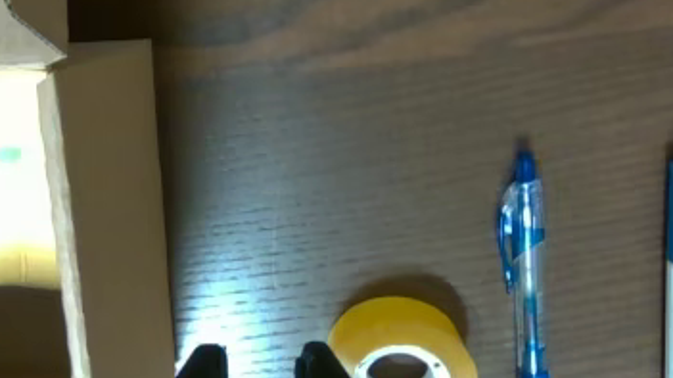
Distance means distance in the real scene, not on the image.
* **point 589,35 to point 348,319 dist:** 13.5 cm
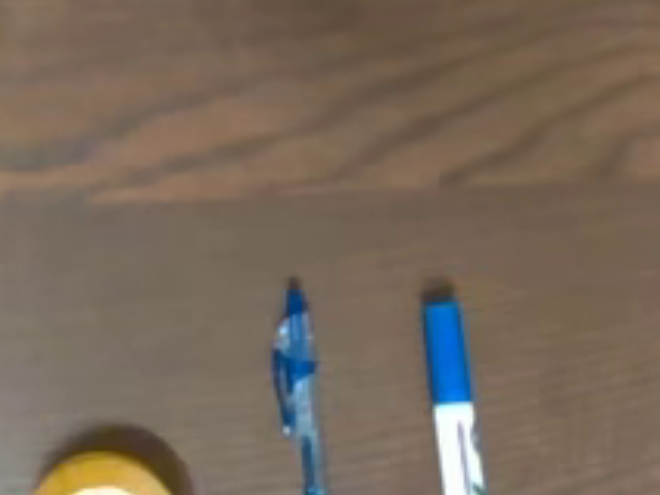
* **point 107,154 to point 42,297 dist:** 6.0 cm
